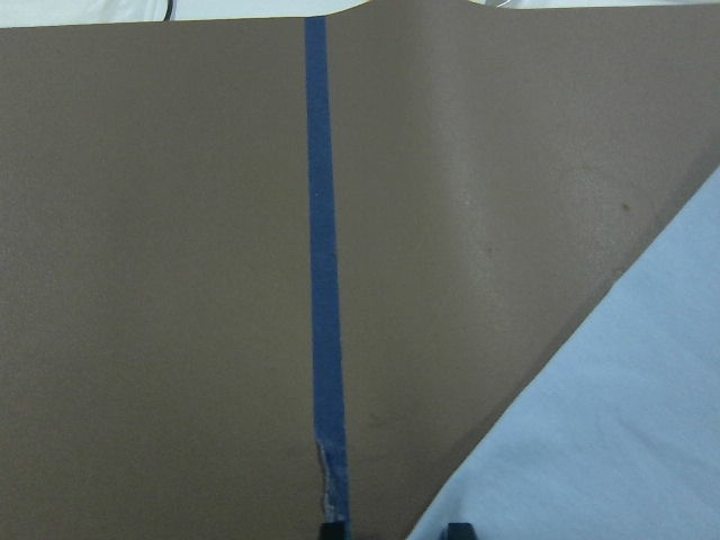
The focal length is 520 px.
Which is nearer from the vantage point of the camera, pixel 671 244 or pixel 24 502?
pixel 24 502

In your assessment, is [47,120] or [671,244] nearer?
[671,244]

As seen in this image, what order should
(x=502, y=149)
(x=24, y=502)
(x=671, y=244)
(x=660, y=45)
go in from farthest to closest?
(x=660, y=45)
(x=502, y=149)
(x=671, y=244)
(x=24, y=502)

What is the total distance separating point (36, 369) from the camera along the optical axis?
0.594ft

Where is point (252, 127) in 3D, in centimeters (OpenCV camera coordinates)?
(-4.7, -6.3, 22.8)

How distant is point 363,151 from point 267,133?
0.141 feet

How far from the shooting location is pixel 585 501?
16.3 centimetres

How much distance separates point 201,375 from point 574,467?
0.13 metres

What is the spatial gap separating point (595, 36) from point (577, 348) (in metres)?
0.16

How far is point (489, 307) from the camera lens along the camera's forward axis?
0.19 metres

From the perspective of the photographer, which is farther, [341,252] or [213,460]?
[341,252]

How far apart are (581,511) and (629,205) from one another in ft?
0.39

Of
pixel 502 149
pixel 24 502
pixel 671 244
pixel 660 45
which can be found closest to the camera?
pixel 24 502

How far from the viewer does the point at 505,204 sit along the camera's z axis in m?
0.21

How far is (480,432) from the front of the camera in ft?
0.57

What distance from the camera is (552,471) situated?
0.17 meters

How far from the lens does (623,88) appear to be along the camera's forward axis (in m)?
0.24

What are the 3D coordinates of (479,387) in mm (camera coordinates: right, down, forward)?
(41, 39, 179)

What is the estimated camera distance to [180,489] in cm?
16.4

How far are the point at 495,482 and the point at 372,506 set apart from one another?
3.9 centimetres

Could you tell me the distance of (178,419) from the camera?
0.17 metres

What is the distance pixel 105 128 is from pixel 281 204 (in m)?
0.09

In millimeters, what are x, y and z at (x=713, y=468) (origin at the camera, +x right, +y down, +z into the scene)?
(114, 63, 168)
